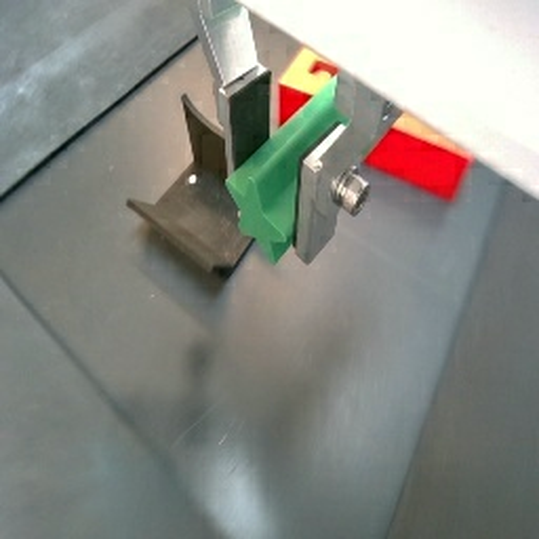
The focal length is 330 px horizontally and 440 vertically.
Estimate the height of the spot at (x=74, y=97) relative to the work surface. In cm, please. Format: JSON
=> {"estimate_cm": 2.8}
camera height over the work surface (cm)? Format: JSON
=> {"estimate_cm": 28.3}
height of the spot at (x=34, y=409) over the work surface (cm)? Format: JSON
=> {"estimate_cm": 4.3}
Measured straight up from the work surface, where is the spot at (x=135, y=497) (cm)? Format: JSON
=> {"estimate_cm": 3.0}
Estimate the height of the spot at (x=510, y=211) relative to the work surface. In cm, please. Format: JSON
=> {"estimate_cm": 1.6}
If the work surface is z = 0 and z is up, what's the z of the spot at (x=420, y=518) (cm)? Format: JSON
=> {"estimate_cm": 2.2}
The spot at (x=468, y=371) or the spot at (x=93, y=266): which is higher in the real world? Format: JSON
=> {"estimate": "spot at (x=468, y=371)"}
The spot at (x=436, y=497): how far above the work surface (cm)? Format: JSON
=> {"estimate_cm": 2.8}
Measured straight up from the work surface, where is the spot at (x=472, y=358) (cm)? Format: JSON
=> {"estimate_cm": 2.3}
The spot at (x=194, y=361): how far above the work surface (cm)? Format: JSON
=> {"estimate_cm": 0.0}
